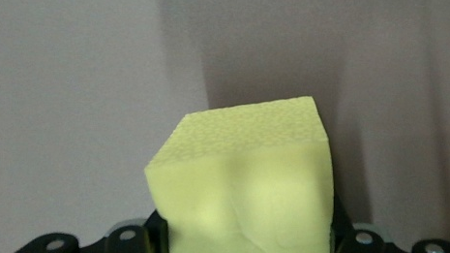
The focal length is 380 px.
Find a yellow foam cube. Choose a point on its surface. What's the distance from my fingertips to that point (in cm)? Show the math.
Where the fingertips would meet: at (255, 214), depth ~ 16.4 cm
Yellow foam cube: at (240, 179), depth ~ 11.7 cm
Forward = object depth - fingertip depth = 11.7 - 16.4 = -4.7 cm
Right of the fingertips ~ -0.2 cm
Down from the fingertips ~ -2.9 cm
Straight-line distance = sqrt(forward**2 + right**2 + down**2) = sqrt((-4.7)**2 + (-0.2)**2 + (-2.9)**2) = 5.5 cm
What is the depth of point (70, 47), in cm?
19.1
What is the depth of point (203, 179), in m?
0.117
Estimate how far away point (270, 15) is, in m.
0.191
